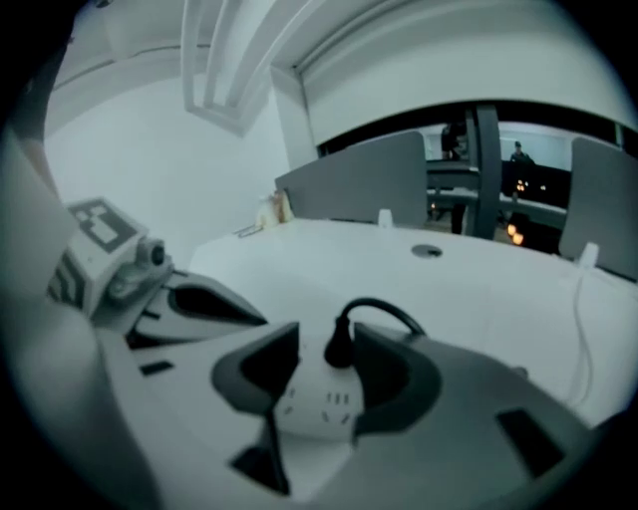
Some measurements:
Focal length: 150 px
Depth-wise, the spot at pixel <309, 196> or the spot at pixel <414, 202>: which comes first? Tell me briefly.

The spot at pixel <414, 202> is nearer the lens.

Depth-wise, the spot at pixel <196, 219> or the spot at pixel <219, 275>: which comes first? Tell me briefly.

The spot at pixel <219, 275> is nearer the lens.

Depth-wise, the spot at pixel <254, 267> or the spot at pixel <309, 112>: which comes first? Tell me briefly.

The spot at pixel <254, 267> is nearer the lens.

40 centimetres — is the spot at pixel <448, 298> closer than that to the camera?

yes

